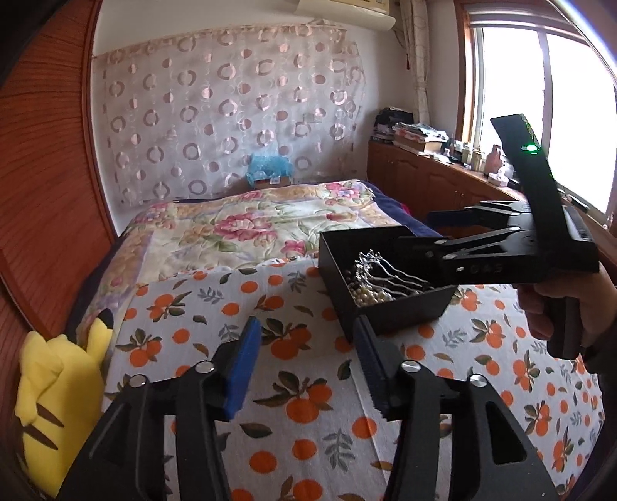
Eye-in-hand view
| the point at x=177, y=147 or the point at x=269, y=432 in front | point at x=269, y=432 |
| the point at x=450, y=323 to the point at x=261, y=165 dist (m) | 1.950 |
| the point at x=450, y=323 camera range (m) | 0.246 |
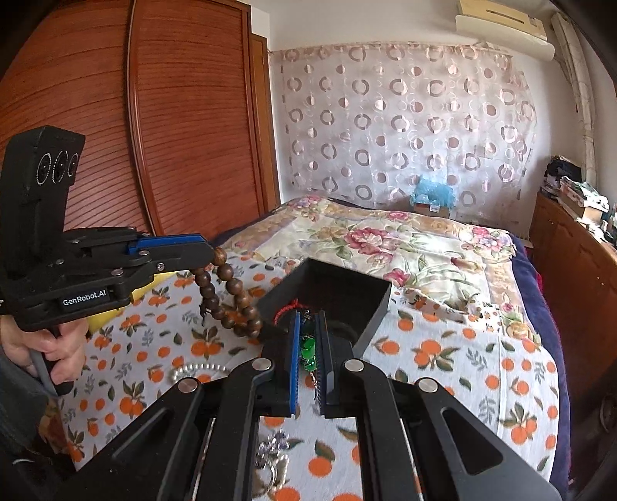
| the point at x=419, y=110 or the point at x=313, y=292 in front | point at x=313, y=292 |
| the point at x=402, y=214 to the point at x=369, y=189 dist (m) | 0.808 |
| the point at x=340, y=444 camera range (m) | 0.173 |
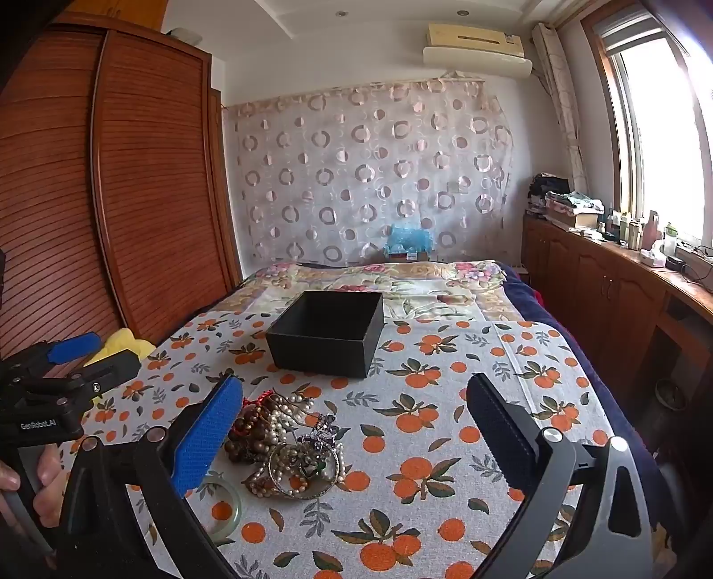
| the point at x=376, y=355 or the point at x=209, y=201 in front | point at x=376, y=355 |
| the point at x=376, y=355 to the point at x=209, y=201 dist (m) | 1.305 |
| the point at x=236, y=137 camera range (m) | 1.939 |
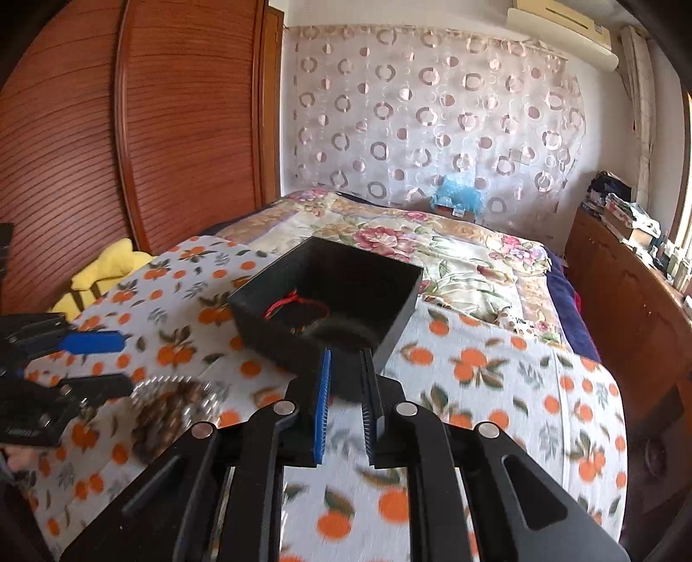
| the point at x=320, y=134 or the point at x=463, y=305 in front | point at x=463, y=305 |
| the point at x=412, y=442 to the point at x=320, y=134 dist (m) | 2.262 |
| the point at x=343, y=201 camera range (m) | 1.373 |
